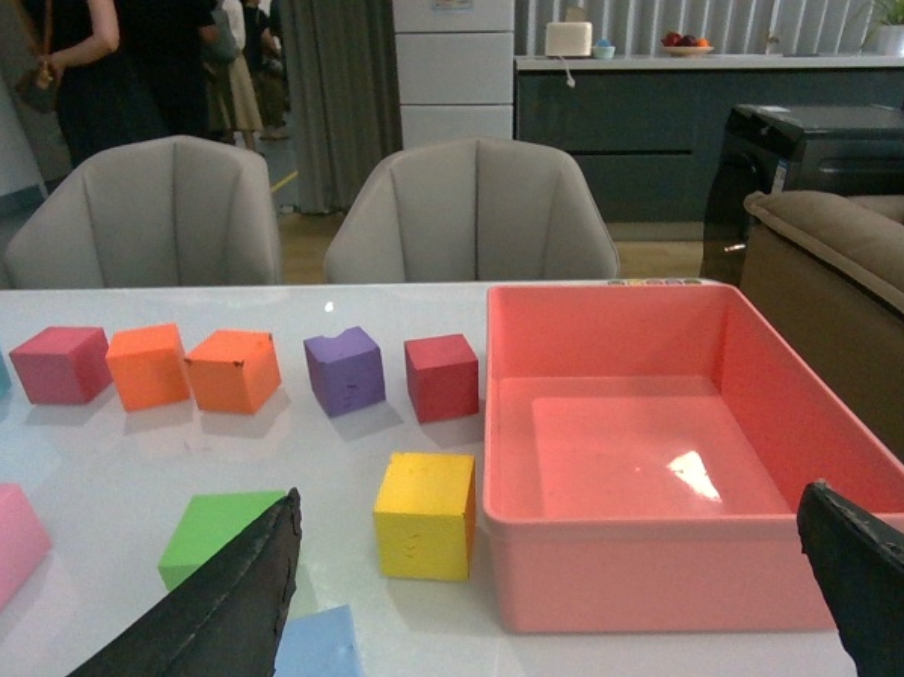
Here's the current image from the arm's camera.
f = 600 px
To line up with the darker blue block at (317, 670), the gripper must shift left.
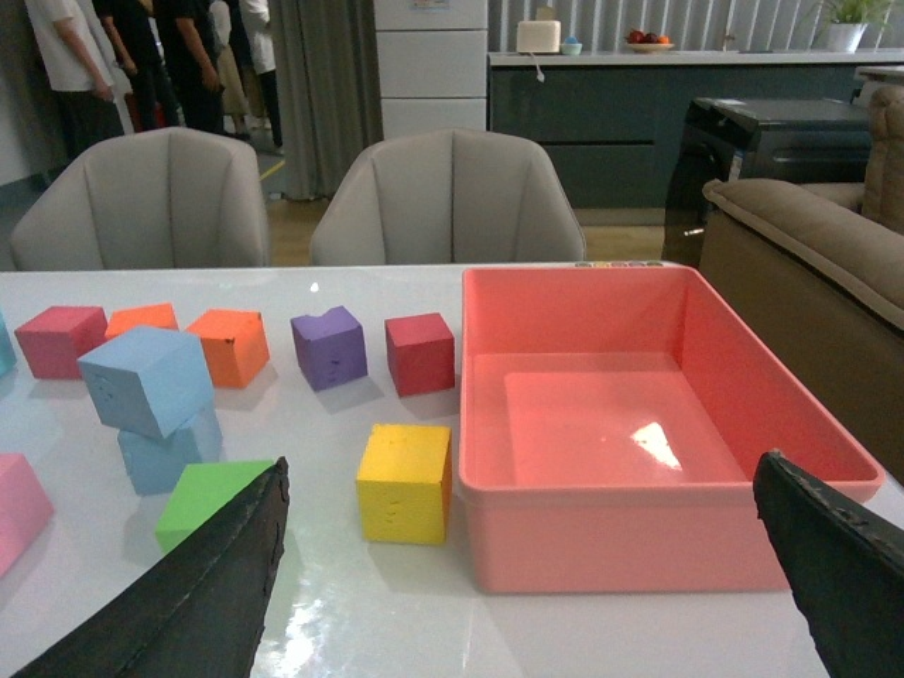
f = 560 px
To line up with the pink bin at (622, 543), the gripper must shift right.
